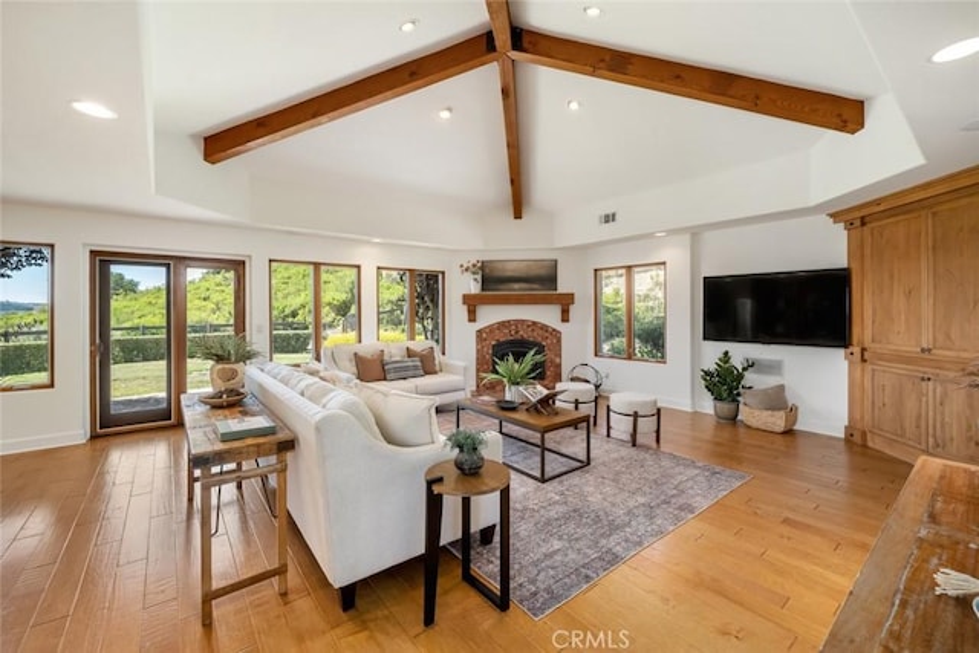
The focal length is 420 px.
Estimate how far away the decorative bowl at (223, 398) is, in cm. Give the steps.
Opposite edges: (198, 398), (247, 396)
Physical span ≈ 32.2 cm
Span in pixels = √((247 - 198)² + (398 - 396)²) = 49 px
Distance from the camera = focal length · physical span / span in pixels = 420 · 32.2 / 49 = 276.0 cm
